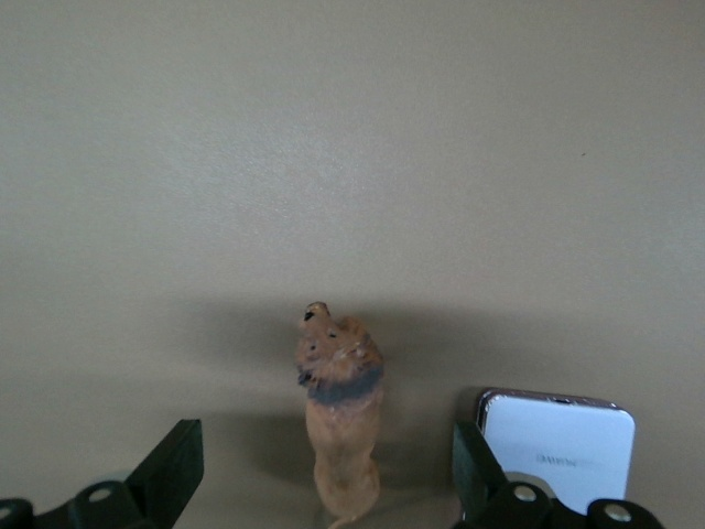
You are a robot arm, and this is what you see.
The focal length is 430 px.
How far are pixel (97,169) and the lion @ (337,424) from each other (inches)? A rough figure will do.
7

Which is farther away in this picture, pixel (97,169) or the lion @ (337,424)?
pixel (97,169)

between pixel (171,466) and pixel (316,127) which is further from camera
pixel (316,127)

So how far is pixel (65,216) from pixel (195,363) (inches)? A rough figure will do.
4

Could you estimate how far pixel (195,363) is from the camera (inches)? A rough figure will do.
8

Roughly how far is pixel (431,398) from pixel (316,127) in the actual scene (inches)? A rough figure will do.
6

